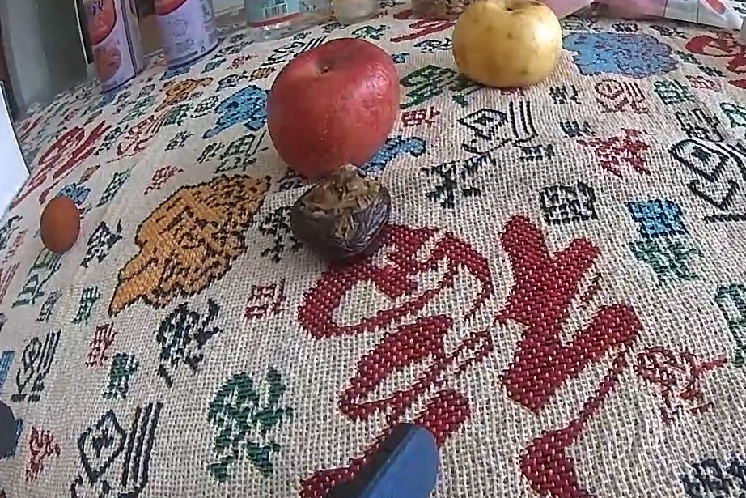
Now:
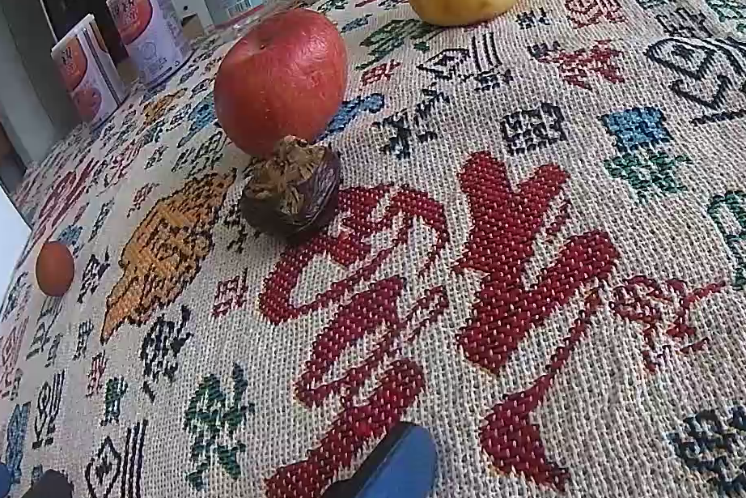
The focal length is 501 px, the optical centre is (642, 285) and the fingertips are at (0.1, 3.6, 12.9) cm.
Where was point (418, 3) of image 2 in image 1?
[464, 58]
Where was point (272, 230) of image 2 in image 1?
[315, 248]
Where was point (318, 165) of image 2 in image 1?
[374, 198]
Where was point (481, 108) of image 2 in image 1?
[524, 176]
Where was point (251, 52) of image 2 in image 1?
[313, 71]
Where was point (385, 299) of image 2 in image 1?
[432, 334]
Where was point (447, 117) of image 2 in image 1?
[491, 178]
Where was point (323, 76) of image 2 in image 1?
[380, 112]
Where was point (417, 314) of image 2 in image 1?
[462, 352]
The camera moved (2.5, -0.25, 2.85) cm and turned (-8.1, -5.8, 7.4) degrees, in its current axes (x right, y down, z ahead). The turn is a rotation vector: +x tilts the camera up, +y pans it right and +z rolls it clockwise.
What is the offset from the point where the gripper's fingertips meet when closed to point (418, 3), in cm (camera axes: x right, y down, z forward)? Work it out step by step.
In image 1: (464, 58)
Lens distortion: too large to triangulate
Depth by eye ≈ 22.9 cm
Right of the camera ≈ -12.7 cm
Down from the camera ≈ -15.9 cm
From the fingertips = (right, down, depth) − fingertips = (-12.7, -15.9, 22.9) − (0.1, 3.6, 12.9) = (-12.8, -19.5, 10.0) cm
If I closed now, would that point be between the fingertips? no
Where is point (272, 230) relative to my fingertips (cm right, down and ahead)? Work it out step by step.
In image 1: (315, 248)
Lens distortion: too large to triangulate
Depth by eye ≈ 14.4 cm
Right of the camera ≈ -13.4 cm
Down from the camera ≈ -2.0 cm
From the fingertips = (right, down, depth) − fingertips = (-13.4, -2.0, 14.4) − (0.1, 3.6, 12.9) = (-13.5, -5.6, 1.5) cm
If I closed now, would that point be between the fingertips? no
